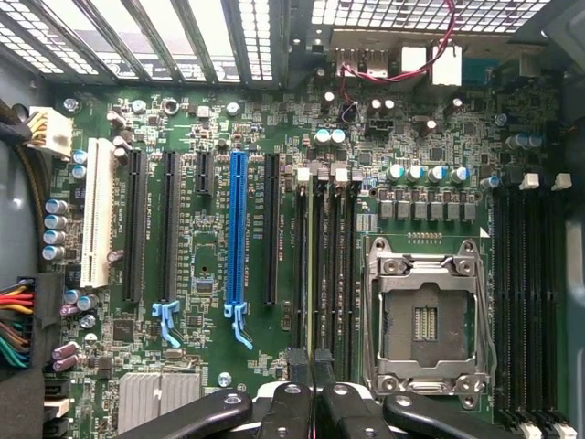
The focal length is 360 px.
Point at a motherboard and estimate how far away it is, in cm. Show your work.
Pixel: (240, 228)
Edge pixels: (51, 263), (561, 248)
Apparent size = √((561 - 51)² + (263 - 248)²) = 510 px
Physical size ≈ 31.7 cm
Distance from the camera = focal length · physical size / apparent size = 360 · 31.7 / 510 = 22.4 cm
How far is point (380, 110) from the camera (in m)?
0.22
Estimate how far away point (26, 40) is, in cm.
17.7
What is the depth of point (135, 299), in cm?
20.8
